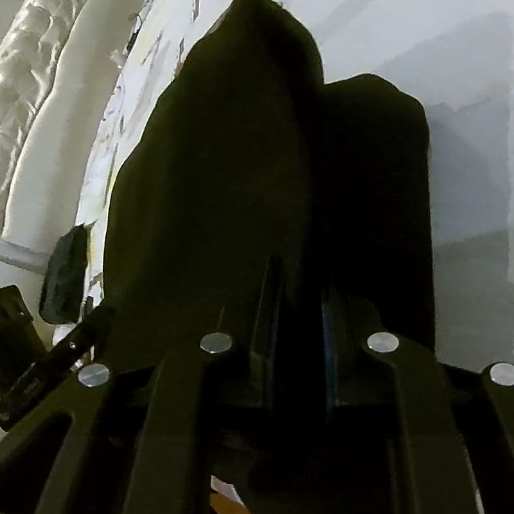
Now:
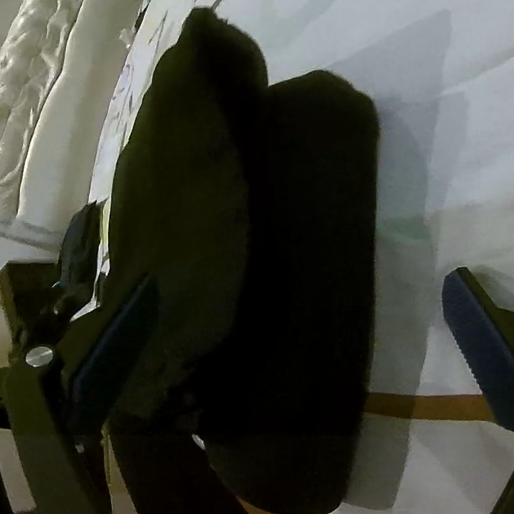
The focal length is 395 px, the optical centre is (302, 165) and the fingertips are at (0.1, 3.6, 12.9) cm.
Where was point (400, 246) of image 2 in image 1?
[465, 262]
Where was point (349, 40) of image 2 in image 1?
[385, 47]
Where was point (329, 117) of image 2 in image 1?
[384, 121]
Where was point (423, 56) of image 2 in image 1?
[476, 59]
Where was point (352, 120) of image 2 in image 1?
[408, 126]
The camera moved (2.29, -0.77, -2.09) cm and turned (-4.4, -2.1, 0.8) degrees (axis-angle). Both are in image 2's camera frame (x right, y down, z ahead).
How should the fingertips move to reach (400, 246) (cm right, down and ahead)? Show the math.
Match in image 1: (465, 262)
Lens distortion: too large to triangulate
Depth ≈ 13.7 cm
Right of the camera = (x - centre x) × depth / focal length = (400 - 302) × 13.7 / 395 = 3.4 cm
Down from the camera = (y - centre y) × depth / focal length = (246 - 165) × 13.7 / 395 = 2.8 cm
From the fingertips = (right, down, depth) - fingertips = (3.4, 2.8, 13.7) - (0.1, 3.6, 12.9) = (3.3, -0.8, 0.8) cm
Between the fingers? maybe
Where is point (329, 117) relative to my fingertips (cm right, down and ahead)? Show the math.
Match in image 1: (384, 121)
Lens distortion: small
Corrected for the turn = (384, 121) rotated by (4.4, 2.1, -0.8) degrees = (399, 88)
Parallax in x = 399 - 329 = 70 px
Pixels from centre = 399 - 302 = 97 px
Depth = (focal length × move right - pixels from centre × move ahead) / parallax = (395 × 2.29 - 97 × (-2.09)) / 70 = (904.55 - (-202.73)) / 70 = 1107.28 / 70 = 15.8 cm
Right of the camera = (x - centre x) × depth / focal length = (329 - 302) × 15.8 / 395 = 1.1 cm
Down from the camera = (y - centre y) × depth / focal length = (117 - 165) × 15.8 / 395 = -1.9 cm
From the fingertips = (right, down, depth) - fingertips = (1.1, -1.9, 15.8) - (0.1, 3.6, 12.9) = (1.0, -5.5, 2.9) cm
Between the fingers? no
